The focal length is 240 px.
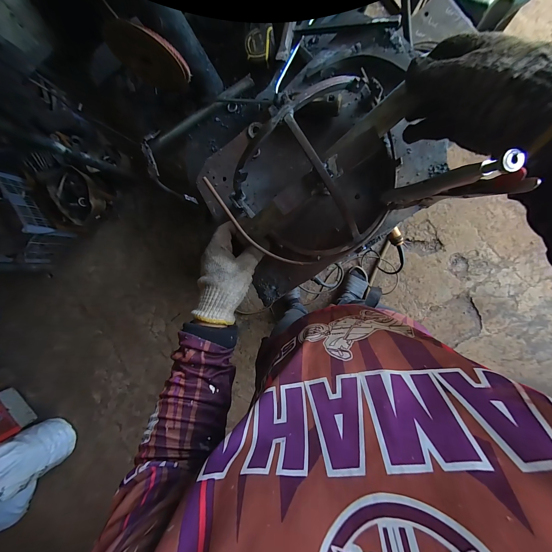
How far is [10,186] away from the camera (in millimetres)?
1323

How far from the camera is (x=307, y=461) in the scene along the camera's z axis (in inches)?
7.17

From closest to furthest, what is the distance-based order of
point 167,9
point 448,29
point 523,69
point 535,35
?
point 523,69 < point 167,9 < point 448,29 < point 535,35

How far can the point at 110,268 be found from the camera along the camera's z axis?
1376 millimetres

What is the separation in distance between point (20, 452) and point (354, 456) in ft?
6.443

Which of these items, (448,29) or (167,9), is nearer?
(167,9)

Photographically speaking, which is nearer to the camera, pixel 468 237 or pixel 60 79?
pixel 468 237

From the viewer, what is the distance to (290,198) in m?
0.307

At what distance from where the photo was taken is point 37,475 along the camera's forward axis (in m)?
1.365

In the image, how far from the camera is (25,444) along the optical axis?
1.315m

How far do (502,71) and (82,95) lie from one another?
6.649 feet

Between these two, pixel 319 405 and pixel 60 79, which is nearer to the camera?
pixel 319 405

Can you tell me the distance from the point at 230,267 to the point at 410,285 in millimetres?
1058

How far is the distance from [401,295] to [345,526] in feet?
3.736

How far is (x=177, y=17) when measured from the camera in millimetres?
314

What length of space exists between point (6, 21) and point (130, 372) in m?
2.074

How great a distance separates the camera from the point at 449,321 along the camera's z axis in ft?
3.652

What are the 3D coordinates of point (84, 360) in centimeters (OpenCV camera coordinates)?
(-120.3, 53.4, 151.7)

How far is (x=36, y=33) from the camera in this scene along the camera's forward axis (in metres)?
1.398

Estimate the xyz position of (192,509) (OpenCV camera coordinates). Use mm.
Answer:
(-59, 164, 170)

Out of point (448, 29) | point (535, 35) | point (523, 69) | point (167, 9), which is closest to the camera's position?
point (523, 69)

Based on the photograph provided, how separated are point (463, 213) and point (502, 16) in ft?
2.069

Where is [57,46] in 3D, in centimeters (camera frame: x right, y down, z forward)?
(-116.0, -121.8, 128.2)
